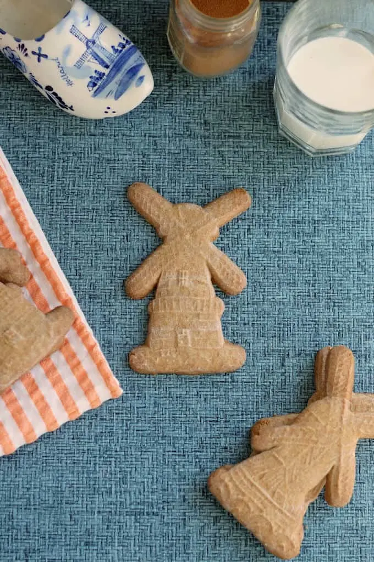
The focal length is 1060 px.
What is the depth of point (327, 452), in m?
0.519
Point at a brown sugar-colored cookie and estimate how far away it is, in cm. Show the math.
Position in the image: (186, 286)
Edge pixels: (186, 203), (186, 373)
Size in the image = 373 - 203 = 170 px
True size ≈ 8.6 cm
Distance = focal length · true size / size in the image = 1060 · 8.6 / 170 = 53.6 cm
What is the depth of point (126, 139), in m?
0.553
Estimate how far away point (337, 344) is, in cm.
54.5
